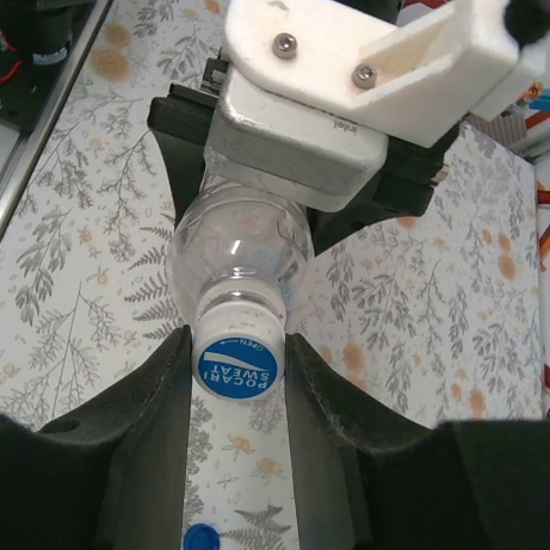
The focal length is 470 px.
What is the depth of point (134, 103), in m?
0.490
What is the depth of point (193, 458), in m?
0.419
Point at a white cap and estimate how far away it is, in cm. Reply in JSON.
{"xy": [239, 335], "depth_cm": 13.7}
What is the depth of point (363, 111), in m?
0.107
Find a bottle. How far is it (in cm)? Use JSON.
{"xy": [241, 243], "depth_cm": 17.3}
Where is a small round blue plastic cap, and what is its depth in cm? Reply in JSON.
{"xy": [202, 538], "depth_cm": 39.9}
